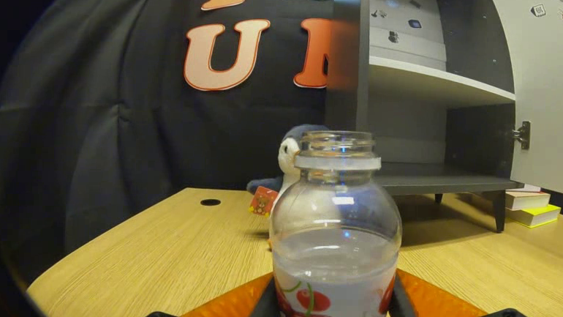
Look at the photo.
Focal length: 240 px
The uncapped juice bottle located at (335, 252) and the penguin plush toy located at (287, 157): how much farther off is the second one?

10.5in

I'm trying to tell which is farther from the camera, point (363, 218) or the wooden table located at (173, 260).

The wooden table located at (173, 260)

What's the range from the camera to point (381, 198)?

3.8in

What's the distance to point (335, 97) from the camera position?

18.0in

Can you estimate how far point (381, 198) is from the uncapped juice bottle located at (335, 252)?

1.4in

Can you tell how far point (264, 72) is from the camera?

28.6in

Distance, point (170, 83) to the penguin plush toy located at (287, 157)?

26.3in

